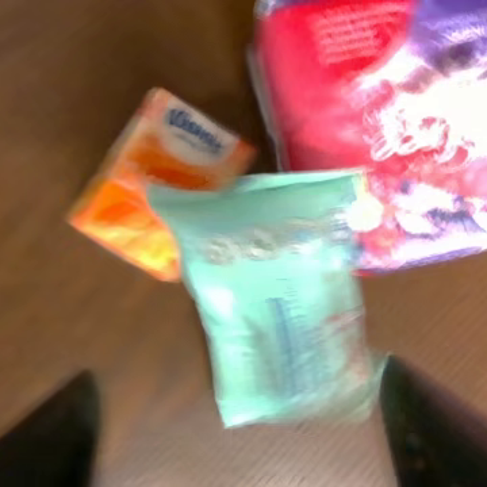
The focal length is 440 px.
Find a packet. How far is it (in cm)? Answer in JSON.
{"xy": [173, 150], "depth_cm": 19.8}
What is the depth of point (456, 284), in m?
0.24
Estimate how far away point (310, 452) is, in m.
0.23
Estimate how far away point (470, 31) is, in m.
0.17
